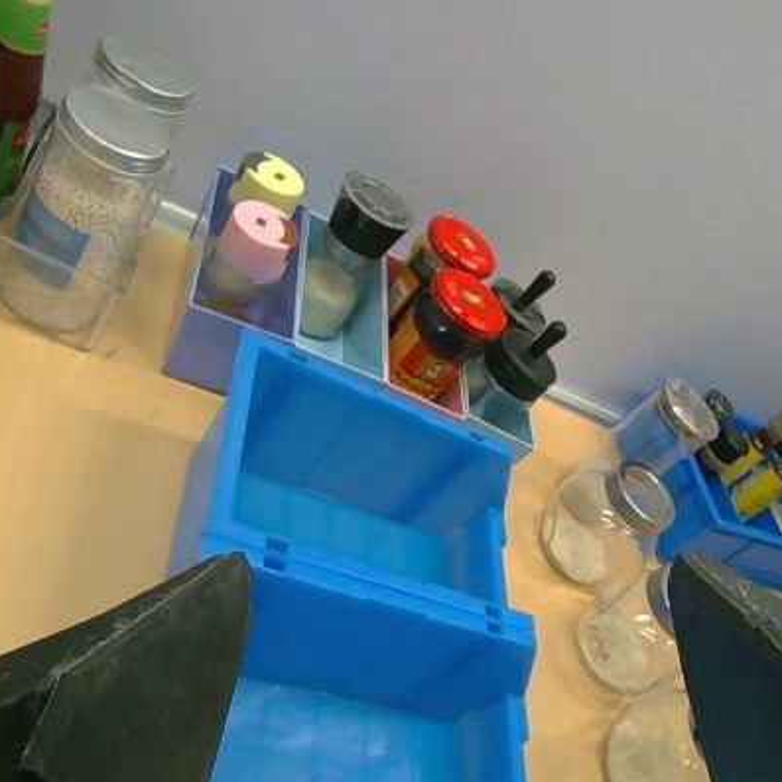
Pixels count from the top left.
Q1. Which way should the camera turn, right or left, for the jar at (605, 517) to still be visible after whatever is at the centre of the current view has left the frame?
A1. Right.

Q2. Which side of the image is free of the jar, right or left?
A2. Left.

